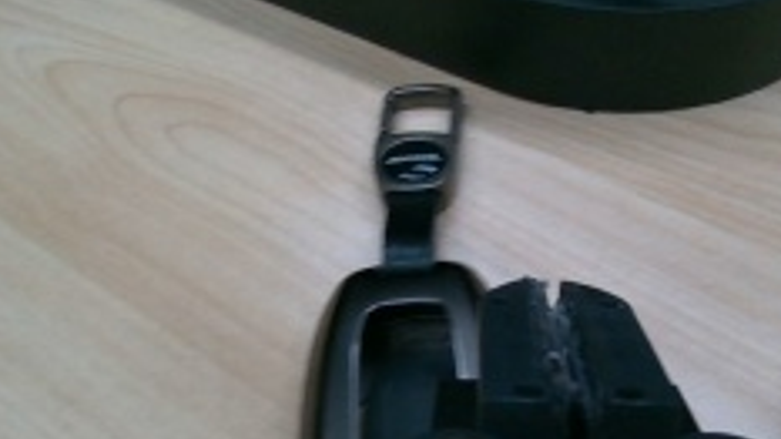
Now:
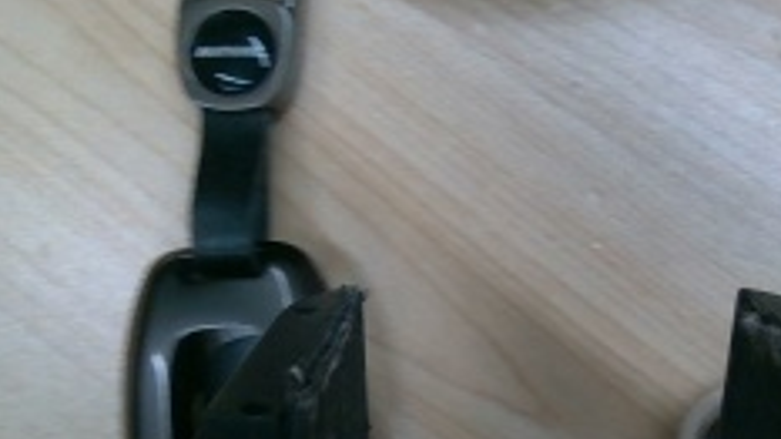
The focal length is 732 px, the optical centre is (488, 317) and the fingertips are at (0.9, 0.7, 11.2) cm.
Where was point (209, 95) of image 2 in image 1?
[396, 183]
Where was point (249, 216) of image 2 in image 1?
[426, 251]
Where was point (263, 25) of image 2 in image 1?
[436, 147]
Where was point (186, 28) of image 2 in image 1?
[381, 148]
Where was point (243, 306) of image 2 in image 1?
[420, 293]
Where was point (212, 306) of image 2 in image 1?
[396, 293]
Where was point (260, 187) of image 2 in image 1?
[431, 241]
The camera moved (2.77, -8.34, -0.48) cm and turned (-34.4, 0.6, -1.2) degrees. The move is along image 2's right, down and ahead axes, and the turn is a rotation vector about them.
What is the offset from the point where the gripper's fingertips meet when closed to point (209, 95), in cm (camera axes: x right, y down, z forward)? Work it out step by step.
Match in image 1: (396, 183)
Lens distortion: small
Corrected for the turn = (396, 183) rotated by (34.4, -0.6, 1.2) degrees = (361, -413)
Disparity in y = -413 − 95 = -508 px
Pixels from centre = -413 − 317 = -730 px
Depth = (focal length × move down − pixels from centre × move ahead) ÷ disparity = (732 × (-8.34) − (-730) × (-0.48)) ÷ (-508) = (-6104.88 − 350.4) ÷ (-508) = -6455.28 ÷ (-508) = 12.7 cm
Right of the camera = (x − centre x) × depth ÷ focal length = (209 − 488) × 12.7 ÷ 732 = -4.8 cm
Down from the camera = (y − centre y) × depth ÷ focal length = (95 − 317) × 12.7 ÷ 732 = -3.9 cm
From the fingertips = (right, down, depth) − fingertips = (-4.8, -3.9, 12.7) − (0.9, 0.7, 11.2) = (-5.7, -4.6, 1.5) cm
Is that point where the fingertips would close? no
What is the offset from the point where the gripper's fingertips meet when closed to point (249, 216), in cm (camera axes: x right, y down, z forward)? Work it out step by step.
Match in image 1: (426, 251)
Lens distortion: small
Corrected for the turn = (426, 251) rotated by (34.4, -0.6, 1.2) degrees = (406, -290)
Disparity in y = -290 − 216 = -506 px
Pixels from centre = -290 − 317 = -607 px
Depth = (focal length × move down − pixels from centre × move ahead) ÷ disparity = (732 × (-8.34) − (-607) × (-0.48)) ÷ (-506) = (-6104.88 − 291.36) ÷ (-506) = -6396.24 ÷ (-506) = 12.6 cm
Right of the camera = (x − centre x) × depth ÷ focal length = (249 − 488) × 12.6 ÷ 732 = -4.1 cm
Down from the camera = (y − centre y) × depth ÷ focal length = (216 − 317) × 12.6 ÷ 732 = -1.7 cm
From the fingertips = (right, down, depth) − fingertips = (-4.1, -1.7, 12.6) − (0.9, 0.7, 11.2) = (-5.0, -2.4, 1.4) cm
Is that point where the fingertips would close? no
